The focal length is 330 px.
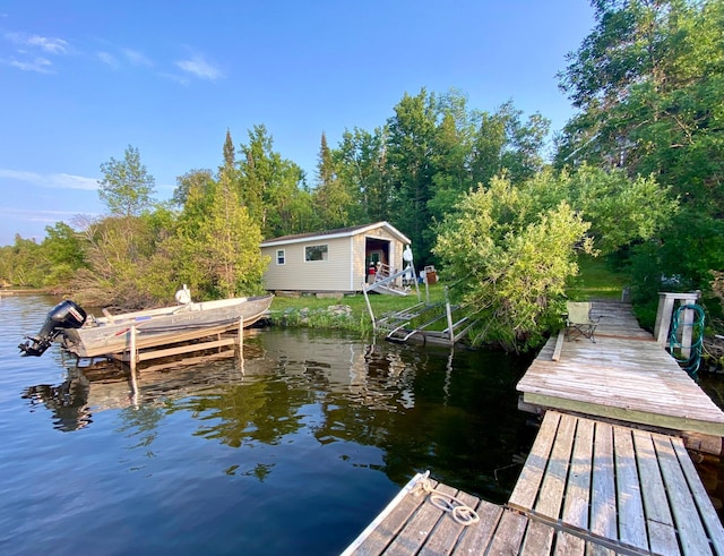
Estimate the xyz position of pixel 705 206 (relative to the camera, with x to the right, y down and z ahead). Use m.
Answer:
(8.39, -1.74, 8.05)

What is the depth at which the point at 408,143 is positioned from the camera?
26.4m

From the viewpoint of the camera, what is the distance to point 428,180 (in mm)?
25984

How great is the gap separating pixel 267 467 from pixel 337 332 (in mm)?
7870

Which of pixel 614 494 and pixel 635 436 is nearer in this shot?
pixel 614 494

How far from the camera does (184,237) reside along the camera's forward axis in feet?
57.4

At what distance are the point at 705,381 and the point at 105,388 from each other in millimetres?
12556

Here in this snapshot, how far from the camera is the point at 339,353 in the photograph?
941cm

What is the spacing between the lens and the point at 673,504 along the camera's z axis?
2.50 m

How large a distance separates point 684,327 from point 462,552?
7.85m

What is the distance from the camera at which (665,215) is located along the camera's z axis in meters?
7.72

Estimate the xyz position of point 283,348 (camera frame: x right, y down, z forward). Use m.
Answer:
(-2.46, 2.19, 10.29)

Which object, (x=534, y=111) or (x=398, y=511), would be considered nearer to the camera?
(x=398, y=511)

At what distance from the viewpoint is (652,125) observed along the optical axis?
10.5 m

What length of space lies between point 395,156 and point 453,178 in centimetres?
590

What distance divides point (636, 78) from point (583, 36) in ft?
12.6

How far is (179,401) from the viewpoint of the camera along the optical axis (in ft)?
21.0

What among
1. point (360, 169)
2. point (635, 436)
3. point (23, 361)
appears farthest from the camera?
point (360, 169)

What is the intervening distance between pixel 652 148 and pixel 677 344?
8.88 meters

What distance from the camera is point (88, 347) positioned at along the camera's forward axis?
8.02 meters

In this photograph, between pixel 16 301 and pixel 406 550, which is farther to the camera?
pixel 16 301

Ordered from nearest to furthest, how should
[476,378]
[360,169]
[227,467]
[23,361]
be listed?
[227,467] < [476,378] < [23,361] < [360,169]

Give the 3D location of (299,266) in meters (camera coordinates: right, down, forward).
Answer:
(-3.50, -0.63, 18.33)
